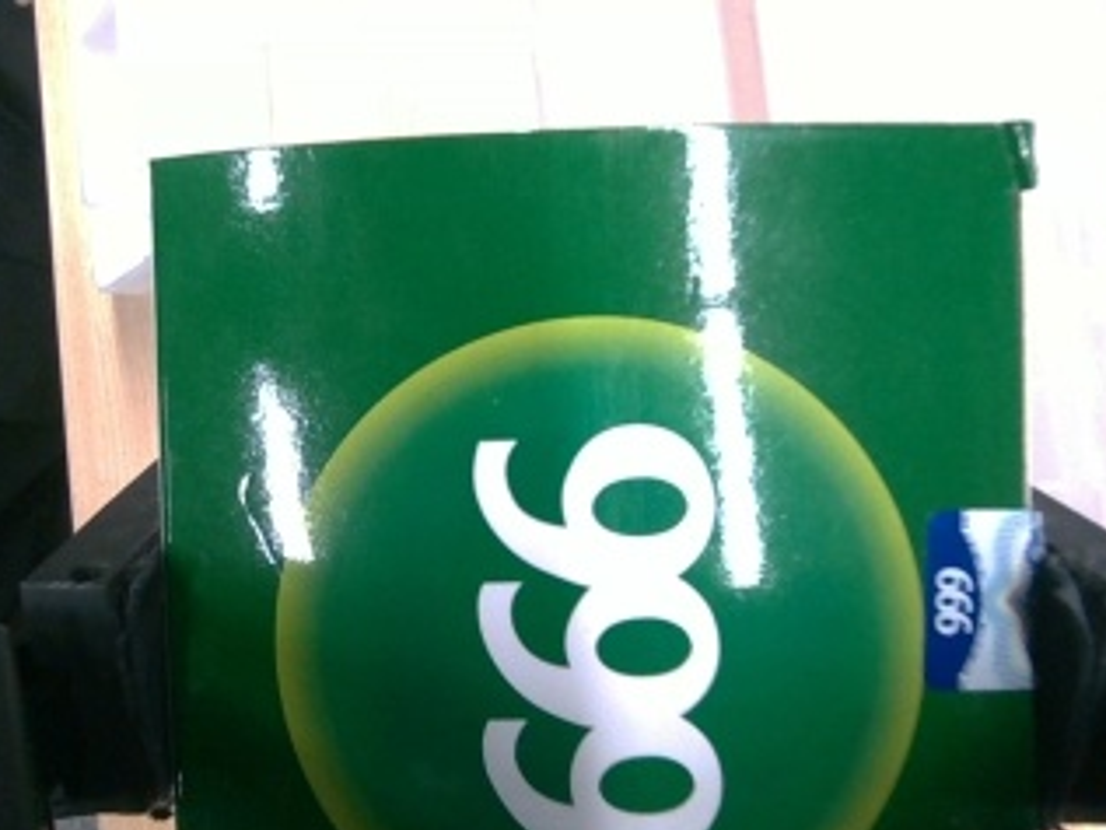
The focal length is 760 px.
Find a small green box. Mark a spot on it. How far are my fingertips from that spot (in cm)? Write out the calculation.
Where the fingertips would meet: pixel (551, 478), depth ≈ 11.2 cm
Small green box: pixel (593, 376), depth ≈ 6.6 cm
Forward = object depth - fingertip depth = 6.6 - 11.2 = -4.6 cm
Right of the fingertips ≈ 0.0 cm
Down from the fingertips ≈ -1.2 cm
Distance = √(forward² + right² + down²) = √((-4.6)² + 0.0² + (-1.2)²) = 4.8 cm
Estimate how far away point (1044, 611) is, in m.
0.068
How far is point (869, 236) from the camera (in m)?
0.066
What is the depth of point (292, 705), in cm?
7.0
